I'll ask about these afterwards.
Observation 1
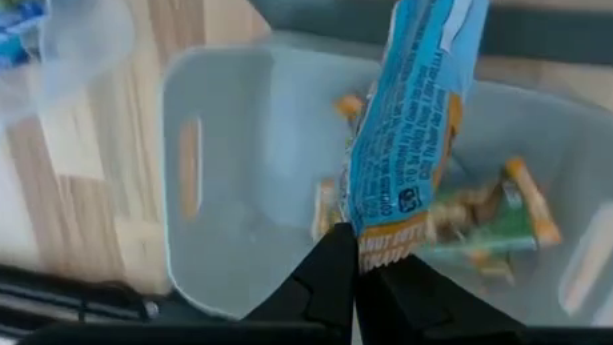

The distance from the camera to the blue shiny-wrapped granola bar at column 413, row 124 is 3.5 inches.
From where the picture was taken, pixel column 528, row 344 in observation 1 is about 1.4 inches away.
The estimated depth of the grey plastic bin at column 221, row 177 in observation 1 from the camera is 11.5 inches.
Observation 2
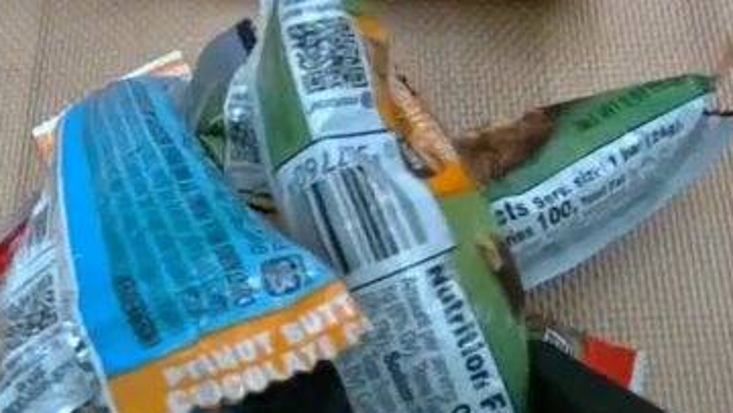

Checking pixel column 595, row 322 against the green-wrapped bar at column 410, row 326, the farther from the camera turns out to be pixel column 595, row 322.
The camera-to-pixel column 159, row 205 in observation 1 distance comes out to 12.8 inches.
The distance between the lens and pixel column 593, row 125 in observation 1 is 8.6 inches.
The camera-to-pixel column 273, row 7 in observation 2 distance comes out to 4.0 inches.
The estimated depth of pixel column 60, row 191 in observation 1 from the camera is 13.4 inches.
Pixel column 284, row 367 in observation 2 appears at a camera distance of 2.7 inches.
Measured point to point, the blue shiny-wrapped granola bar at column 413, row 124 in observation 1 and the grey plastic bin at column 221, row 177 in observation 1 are 8.6 inches apart.
